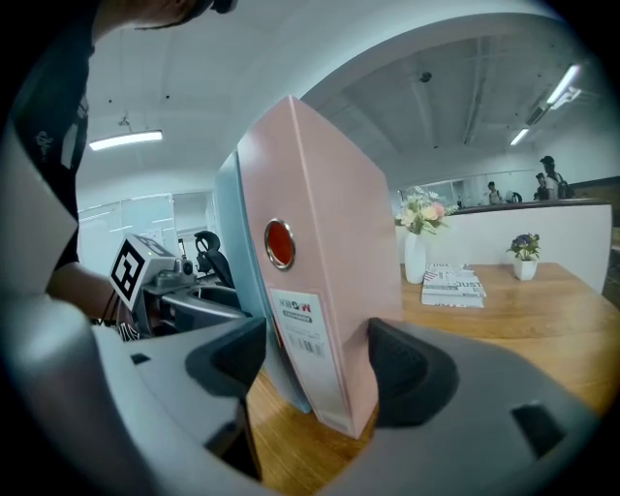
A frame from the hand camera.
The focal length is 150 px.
Question: Camera distance of pixel [439, 178]?
Answer: About 12.9 feet

Question: Pixel [268, 280] is how far from the camera?
Answer: About 0.3 feet

Question: Depth to pixel [354, 119], please.
Answer: About 9.4 feet

Question: What's the camera's distance to pixel [217, 158]?
Answer: About 9.0 feet

Question: Tell me the distance from the viewpoint to pixel [182, 228].
Answer: About 10.5 feet

